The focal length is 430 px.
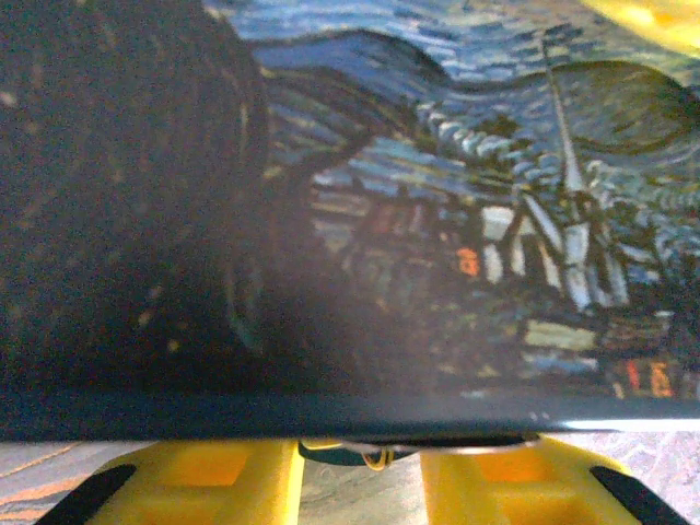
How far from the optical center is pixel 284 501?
7.0 centimetres

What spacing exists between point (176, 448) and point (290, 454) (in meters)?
0.019

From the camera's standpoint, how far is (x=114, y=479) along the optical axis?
0.197 feet

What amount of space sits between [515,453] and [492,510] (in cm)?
2.0

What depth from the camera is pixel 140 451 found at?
0.067 m

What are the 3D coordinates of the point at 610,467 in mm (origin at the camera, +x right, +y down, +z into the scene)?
(38, 30, 63)

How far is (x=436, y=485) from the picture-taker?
0.073 meters

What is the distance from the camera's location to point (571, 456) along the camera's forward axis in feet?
0.215

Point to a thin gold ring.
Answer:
[381, 463]

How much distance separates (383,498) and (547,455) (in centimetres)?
5.1

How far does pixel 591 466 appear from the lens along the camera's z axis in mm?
63

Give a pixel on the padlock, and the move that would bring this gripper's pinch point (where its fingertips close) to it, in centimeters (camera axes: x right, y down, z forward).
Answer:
(334, 455), offset (-0.6, 1.1, 0.9)

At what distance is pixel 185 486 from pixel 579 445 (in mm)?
114

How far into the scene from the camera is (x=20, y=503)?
0.081m

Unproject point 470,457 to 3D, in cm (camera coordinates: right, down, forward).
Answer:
(1.8, 3.0, 6.7)

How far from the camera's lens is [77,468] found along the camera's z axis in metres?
0.085
